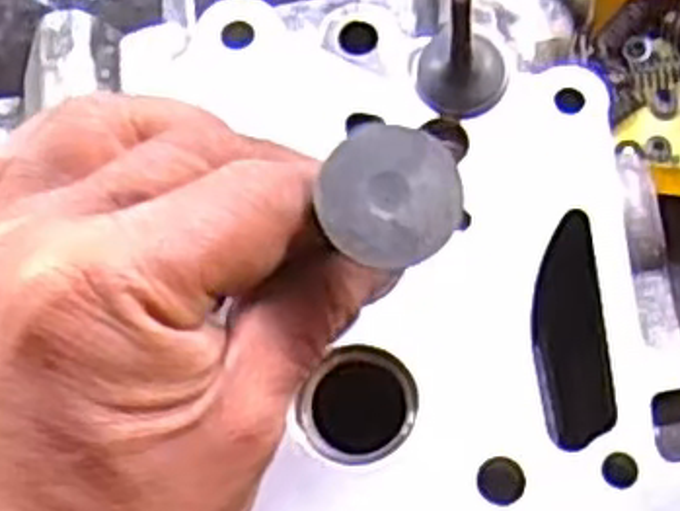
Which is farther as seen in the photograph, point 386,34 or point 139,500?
point 386,34

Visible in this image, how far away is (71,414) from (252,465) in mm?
40

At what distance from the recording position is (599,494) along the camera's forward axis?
0.957ft

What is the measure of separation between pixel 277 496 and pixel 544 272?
0.090 metres

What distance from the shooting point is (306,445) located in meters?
0.307

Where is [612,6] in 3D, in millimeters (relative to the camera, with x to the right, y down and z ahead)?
(211, -193, 916)

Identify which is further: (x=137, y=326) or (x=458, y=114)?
(x=458, y=114)

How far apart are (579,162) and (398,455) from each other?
0.093m

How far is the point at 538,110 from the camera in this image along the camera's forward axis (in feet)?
1.087

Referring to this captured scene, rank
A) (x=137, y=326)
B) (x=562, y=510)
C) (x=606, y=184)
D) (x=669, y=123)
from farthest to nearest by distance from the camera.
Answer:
(x=669, y=123) > (x=606, y=184) > (x=562, y=510) > (x=137, y=326)

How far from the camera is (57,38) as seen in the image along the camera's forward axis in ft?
1.191

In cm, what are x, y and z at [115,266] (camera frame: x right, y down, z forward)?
(-4.1, 0.2, 22.5)

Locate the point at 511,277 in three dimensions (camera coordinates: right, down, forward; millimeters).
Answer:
(45, 6, 315)

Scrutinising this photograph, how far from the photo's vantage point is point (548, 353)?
0.306 m

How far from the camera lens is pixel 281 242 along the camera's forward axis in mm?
242

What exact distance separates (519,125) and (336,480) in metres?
0.109

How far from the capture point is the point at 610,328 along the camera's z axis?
30.7 cm

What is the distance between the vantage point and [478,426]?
30.2cm

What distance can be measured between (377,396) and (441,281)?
3.5 cm

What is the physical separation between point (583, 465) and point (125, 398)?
0.124m

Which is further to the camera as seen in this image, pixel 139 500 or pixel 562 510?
pixel 562 510

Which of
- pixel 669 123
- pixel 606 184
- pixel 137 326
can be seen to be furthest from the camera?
pixel 669 123

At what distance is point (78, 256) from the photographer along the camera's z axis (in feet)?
0.735
